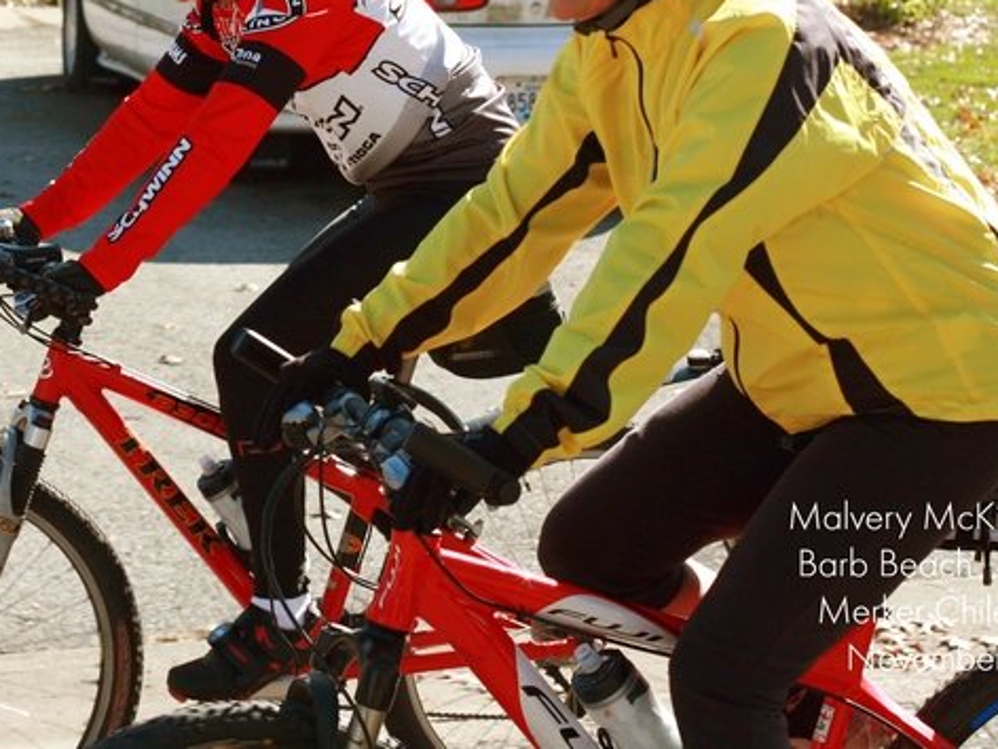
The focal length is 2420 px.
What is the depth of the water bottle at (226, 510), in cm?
475.0
